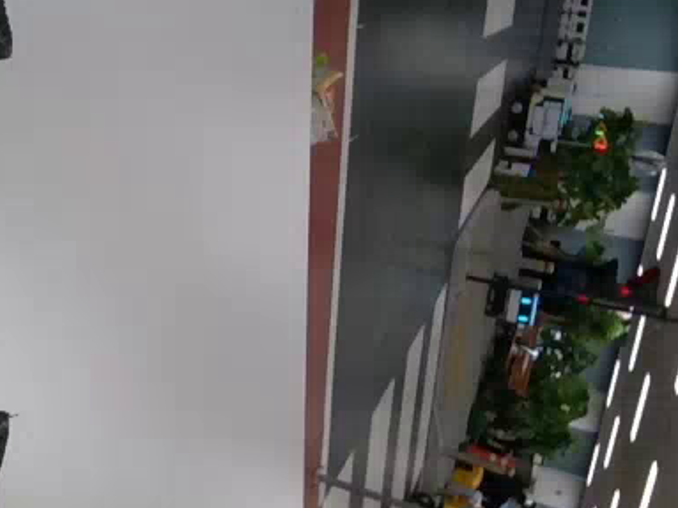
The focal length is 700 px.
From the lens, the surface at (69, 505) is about 36cm away.
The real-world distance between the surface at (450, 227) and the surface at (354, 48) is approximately 348cm.
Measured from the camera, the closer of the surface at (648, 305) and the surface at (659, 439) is the surface at (648, 305).
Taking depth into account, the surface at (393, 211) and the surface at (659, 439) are 544cm apart.
